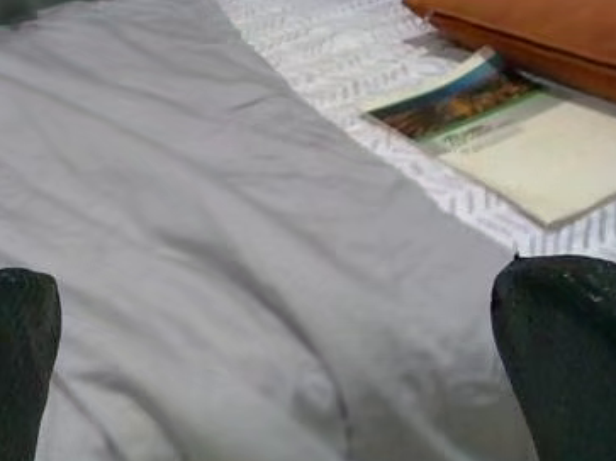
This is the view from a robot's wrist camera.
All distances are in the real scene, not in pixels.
how far is it the spot at pixel (394, 263) to the spot at pixel (348, 148) around 0.175 metres
Is the spot at pixel (21, 80) less than 0.46 metres from the camera? Answer yes or no. no
What's the distance from my viewpoint to the spot at pixel (403, 141)? around 0.741 metres
Which is further into the scene, the spot at pixel (348, 148) or the spot at pixel (291, 326)? the spot at pixel (348, 148)
how far between the spot at pixel (21, 80) and the spot at pixel (291, 326) around 0.609 metres
Tell which is farther away: the spot at pixel (50, 138) or the spot at pixel (394, 263). the spot at pixel (50, 138)
